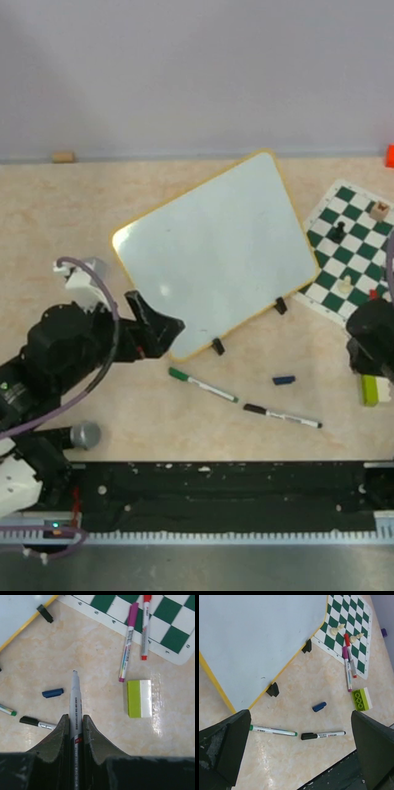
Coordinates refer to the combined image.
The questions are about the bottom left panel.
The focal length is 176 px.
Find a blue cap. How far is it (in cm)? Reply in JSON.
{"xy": [53, 693], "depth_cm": 34.6}
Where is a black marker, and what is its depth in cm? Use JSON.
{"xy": [36, 722], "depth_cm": 35.4}
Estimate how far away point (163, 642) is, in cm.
31.1
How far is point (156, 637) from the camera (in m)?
0.31
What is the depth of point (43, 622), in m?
0.35
